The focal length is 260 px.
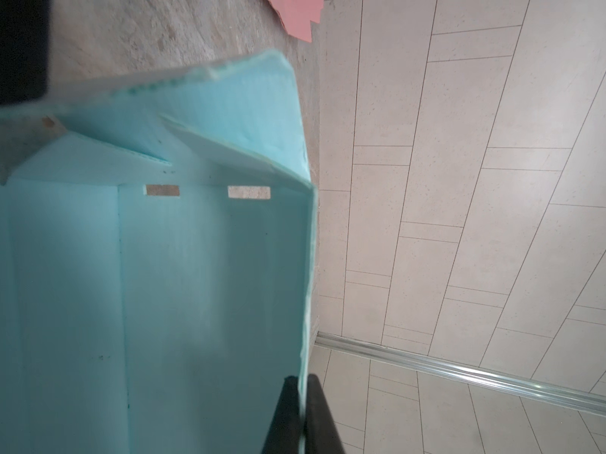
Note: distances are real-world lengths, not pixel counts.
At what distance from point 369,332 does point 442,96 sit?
605mm

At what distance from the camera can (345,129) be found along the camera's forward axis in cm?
57.4

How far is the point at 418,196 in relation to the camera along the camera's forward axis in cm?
58.9

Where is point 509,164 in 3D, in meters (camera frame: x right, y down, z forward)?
(0.403, -0.112, 0.520)

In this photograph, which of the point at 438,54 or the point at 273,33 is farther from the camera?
the point at 438,54

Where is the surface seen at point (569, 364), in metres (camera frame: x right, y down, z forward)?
(0.678, 0.326, 0.647)

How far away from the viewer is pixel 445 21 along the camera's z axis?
1.535 ft

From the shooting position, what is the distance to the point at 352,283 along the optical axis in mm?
727

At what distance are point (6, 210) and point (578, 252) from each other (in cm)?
82.2

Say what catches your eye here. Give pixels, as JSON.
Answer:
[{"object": "blue paper box", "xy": [181, 275]}]

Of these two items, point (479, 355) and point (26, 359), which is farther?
point (479, 355)

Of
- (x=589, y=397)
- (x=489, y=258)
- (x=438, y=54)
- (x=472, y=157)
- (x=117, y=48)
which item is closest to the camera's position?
(x=117, y=48)

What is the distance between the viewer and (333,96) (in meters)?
0.555

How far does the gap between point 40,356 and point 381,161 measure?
23.15 inches

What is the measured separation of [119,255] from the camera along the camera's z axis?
0.445ft

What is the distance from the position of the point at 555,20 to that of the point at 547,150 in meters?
0.188

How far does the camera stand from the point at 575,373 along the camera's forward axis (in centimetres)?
65.2

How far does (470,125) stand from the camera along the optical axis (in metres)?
0.514
